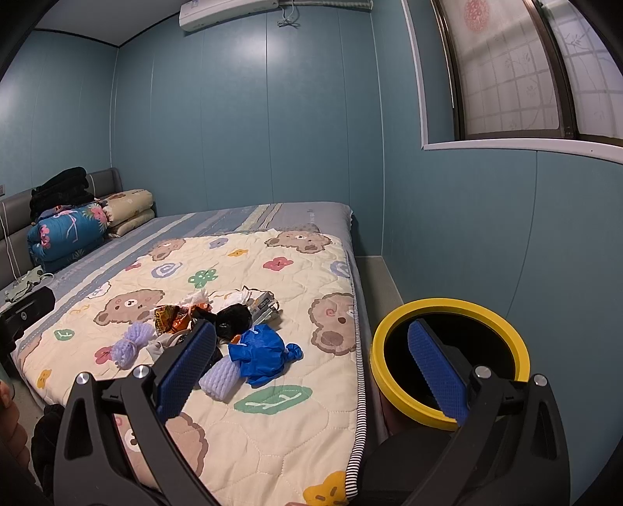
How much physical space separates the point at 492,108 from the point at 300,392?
1.005 m

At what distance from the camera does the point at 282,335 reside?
1.340 feet

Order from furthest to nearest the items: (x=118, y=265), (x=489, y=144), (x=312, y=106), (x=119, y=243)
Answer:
(x=312, y=106) > (x=119, y=243) > (x=118, y=265) > (x=489, y=144)

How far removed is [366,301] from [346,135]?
3.948ft

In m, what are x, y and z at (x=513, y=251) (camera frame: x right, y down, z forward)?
(0.449, -0.002, 0.396)

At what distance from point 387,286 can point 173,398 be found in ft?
5.128

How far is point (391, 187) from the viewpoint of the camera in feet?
5.141

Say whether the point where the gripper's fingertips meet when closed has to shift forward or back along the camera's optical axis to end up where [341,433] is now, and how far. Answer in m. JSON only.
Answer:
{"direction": "forward", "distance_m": 0.086}

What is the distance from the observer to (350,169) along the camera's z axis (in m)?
1.735

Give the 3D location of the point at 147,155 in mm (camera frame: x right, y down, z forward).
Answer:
(-1599, -944, 1763)

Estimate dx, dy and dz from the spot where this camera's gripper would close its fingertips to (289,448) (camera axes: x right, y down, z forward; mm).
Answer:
(-28, 181, 70)

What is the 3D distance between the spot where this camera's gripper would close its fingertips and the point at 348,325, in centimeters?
32.0

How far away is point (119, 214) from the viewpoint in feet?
4.618

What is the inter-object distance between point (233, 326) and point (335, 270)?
1.074ft

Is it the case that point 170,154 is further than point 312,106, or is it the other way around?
point 170,154

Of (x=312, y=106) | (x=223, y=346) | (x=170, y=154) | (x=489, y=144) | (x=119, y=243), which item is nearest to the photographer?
(x=223, y=346)

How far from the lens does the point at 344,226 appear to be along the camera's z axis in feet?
4.071

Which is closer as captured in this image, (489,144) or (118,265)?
(489,144)

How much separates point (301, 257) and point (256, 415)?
50.3 centimetres

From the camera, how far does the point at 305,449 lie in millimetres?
197

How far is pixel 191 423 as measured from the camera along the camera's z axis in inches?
8.96

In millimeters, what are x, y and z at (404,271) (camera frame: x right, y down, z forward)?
(528, 106, 1305)

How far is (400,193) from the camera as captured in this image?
4.378ft

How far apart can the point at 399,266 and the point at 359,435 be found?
131.0 centimetres

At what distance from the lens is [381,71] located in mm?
1343

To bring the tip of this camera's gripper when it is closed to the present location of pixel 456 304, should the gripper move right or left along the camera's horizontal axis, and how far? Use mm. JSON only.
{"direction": "right", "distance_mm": 278}

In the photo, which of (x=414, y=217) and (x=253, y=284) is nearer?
(x=253, y=284)
